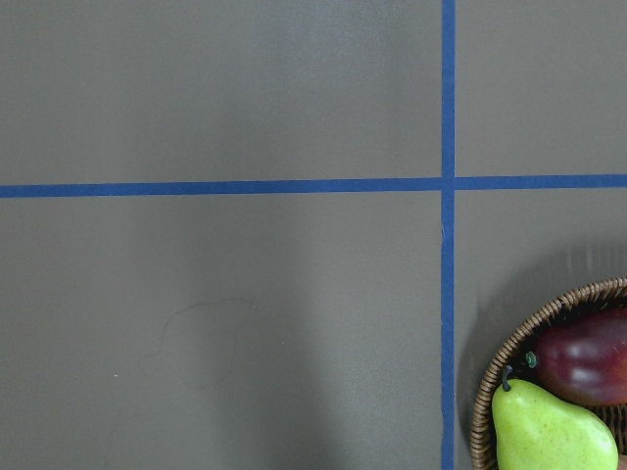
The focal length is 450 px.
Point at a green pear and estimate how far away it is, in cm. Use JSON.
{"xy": [545, 433], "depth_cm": 28.9}
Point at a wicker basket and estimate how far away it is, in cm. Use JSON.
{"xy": [598, 296], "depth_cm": 31.9}
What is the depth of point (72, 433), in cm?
37.8
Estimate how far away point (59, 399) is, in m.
0.377
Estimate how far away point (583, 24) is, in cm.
34.3
